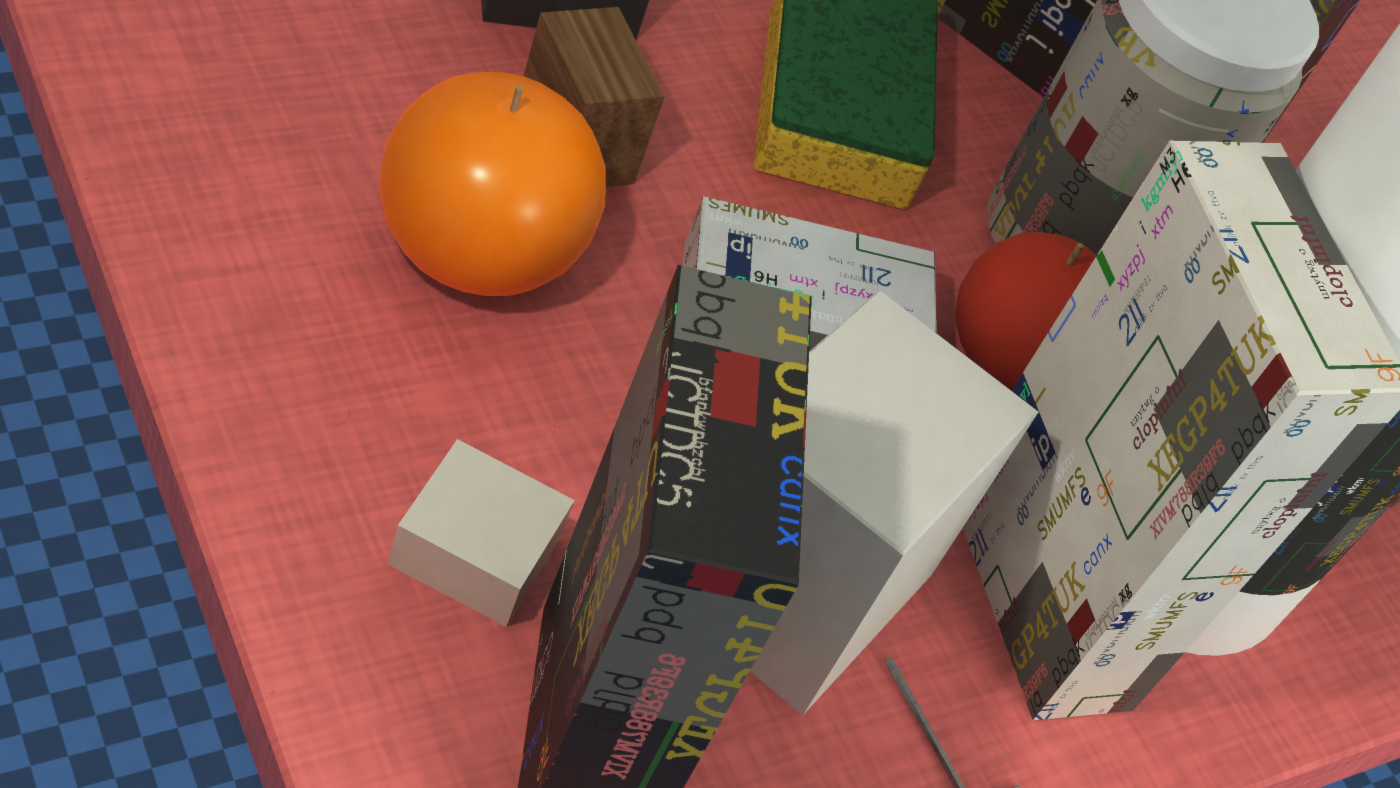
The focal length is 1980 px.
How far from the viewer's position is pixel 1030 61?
853 mm

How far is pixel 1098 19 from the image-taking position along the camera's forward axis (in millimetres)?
711

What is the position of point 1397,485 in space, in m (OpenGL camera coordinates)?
(0.219, -0.029, -0.621)

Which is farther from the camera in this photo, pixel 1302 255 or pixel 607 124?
pixel 607 124

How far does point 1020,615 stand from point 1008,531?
0.028 m

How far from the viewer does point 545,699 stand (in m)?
0.570

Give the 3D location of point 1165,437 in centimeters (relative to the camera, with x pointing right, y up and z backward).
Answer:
(13.6, -1.3, -57.7)

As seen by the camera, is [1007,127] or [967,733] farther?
[1007,127]

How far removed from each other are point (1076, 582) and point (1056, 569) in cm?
1.2

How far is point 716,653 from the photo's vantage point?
47.7cm

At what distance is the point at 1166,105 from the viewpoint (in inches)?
27.39

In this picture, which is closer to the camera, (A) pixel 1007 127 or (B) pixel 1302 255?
(B) pixel 1302 255

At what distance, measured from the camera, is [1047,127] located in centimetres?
74.5

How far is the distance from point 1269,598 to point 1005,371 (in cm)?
12.3

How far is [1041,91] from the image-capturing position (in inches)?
33.73

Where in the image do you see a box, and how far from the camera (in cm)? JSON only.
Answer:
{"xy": [882, 485], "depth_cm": 57.3}

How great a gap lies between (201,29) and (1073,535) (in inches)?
14.84

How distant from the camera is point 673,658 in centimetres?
48.0
